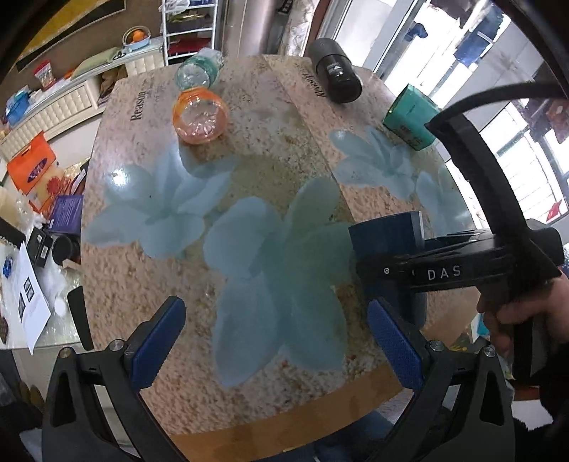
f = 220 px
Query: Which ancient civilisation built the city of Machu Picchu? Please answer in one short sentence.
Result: Machu Picchu was built by the Inca civilisation.
Query: Looking at this photo, what's the depth of the orange plastic bottle at (200, 117)? Give it in mm.
Result: 210
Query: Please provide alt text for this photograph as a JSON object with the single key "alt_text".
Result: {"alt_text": "A black gripper over a speckled table with a faded blue floral design, with several coloured containers on the tabletop."}
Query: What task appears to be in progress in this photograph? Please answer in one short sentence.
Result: A hand-held gripper appears to be used to manipulate containers on a table.
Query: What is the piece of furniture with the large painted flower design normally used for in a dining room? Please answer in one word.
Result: Eating
